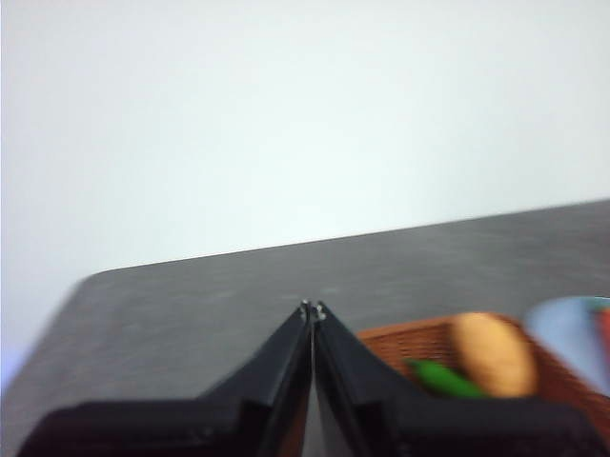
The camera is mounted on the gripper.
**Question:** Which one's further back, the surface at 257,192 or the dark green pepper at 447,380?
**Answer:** The surface at 257,192 is the more distant one.

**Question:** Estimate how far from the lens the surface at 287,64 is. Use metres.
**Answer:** About 0.71m.

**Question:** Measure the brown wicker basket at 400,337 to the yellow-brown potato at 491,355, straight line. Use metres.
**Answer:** They're about 0.09m apart.

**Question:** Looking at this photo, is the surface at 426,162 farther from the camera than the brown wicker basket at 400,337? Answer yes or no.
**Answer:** yes

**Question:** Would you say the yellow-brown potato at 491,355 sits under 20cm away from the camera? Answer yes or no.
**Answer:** no

